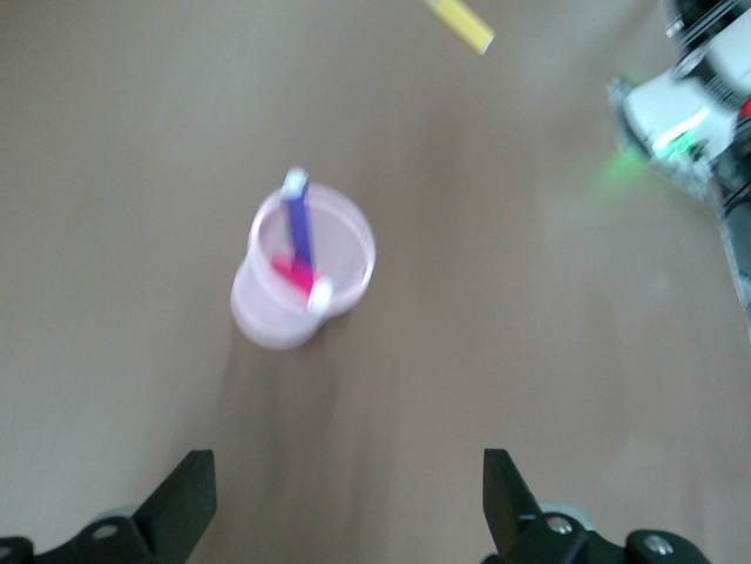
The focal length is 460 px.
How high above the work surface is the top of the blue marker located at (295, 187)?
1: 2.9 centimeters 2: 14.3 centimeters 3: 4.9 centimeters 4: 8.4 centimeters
2
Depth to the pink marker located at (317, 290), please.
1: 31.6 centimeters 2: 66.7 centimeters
1
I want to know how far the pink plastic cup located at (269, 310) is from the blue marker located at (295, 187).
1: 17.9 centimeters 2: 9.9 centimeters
2
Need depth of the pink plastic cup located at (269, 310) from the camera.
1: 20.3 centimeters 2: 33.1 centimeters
2
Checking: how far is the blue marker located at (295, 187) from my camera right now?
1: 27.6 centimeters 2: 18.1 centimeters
1
